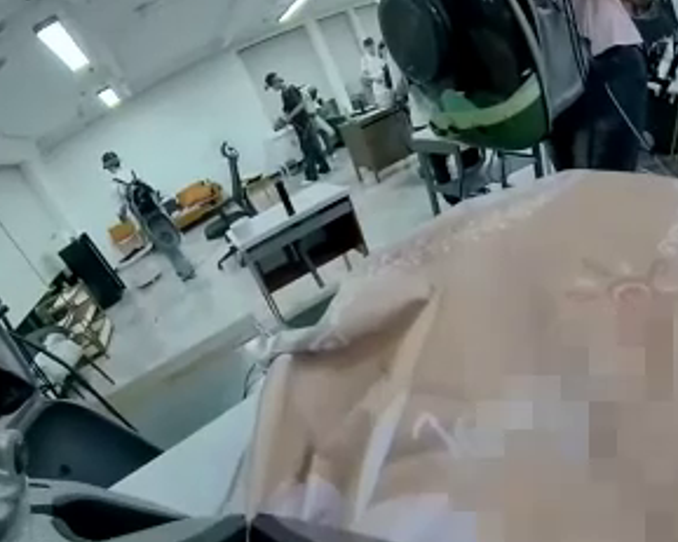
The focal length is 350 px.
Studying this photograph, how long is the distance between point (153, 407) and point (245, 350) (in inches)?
24.50

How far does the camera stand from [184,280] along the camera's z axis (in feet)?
12.679

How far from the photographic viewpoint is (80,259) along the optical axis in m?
3.964

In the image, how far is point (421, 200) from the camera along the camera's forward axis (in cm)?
334.8

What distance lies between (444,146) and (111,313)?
4227mm

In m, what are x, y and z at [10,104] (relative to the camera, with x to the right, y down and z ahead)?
(-3.464, -2.097, 2.841)

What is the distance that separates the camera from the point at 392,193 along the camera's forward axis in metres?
3.792

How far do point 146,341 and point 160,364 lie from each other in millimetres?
852

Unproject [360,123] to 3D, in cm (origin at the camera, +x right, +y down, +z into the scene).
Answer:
(26.8, -164.6, 400.2)

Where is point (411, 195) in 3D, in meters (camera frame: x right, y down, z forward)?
(0.711, -0.733, 3.563)

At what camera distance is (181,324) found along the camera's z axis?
280.6 centimetres

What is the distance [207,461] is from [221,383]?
4.971 feet

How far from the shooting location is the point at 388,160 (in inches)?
167.94

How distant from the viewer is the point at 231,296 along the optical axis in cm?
292.0

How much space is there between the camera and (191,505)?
0.689 feet

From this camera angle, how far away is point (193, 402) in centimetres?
157.9

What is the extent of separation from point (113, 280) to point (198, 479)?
5051 millimetres
